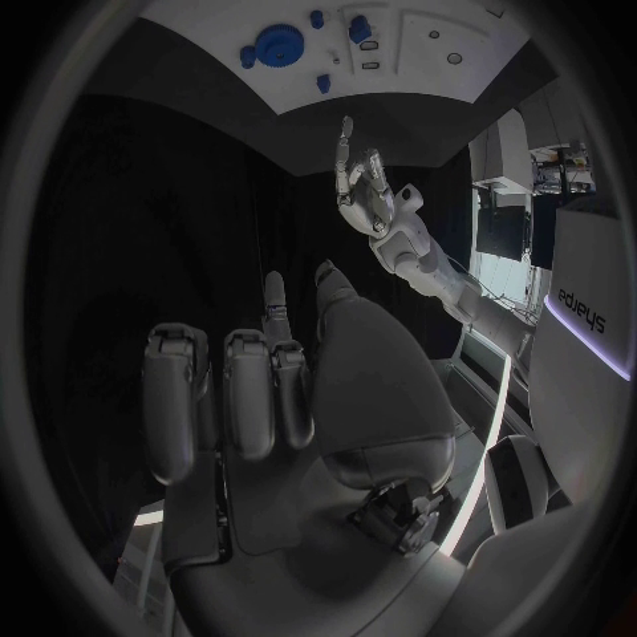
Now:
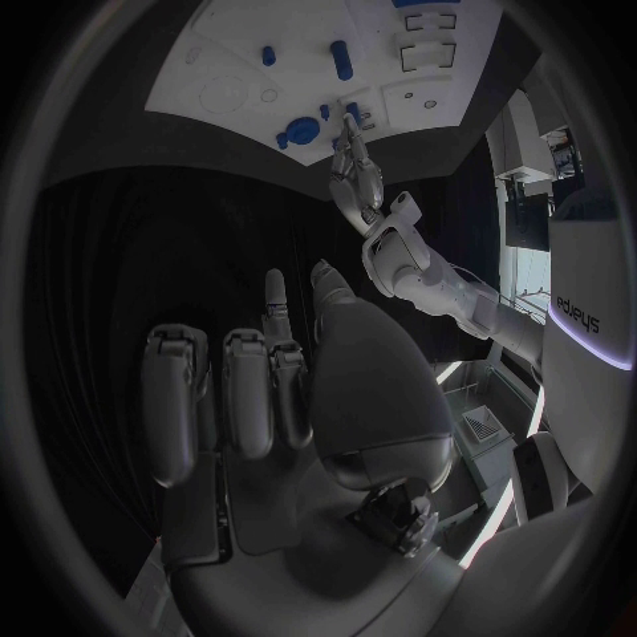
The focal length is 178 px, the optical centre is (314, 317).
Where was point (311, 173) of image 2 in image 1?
[284, 128]
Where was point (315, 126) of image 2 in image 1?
[297, 41]
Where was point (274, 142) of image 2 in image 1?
[235, 60]
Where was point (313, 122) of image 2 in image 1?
[297, 35]
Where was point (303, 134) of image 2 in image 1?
[278, 48]
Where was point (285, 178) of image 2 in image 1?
[250, 131]
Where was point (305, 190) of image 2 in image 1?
[274, 155]
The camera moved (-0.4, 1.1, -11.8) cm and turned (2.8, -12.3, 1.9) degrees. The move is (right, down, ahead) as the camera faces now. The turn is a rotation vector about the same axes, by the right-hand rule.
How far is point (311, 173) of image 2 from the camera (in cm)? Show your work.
In image 1: (284, 128)
Lens distortion: too large to triangulate
Depth by eye: about 46.9 cm
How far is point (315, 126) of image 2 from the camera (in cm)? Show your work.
In image 1: (297, 41)
Lens distortion: too large to triangulate
Depth by eye: about 24.3 cm
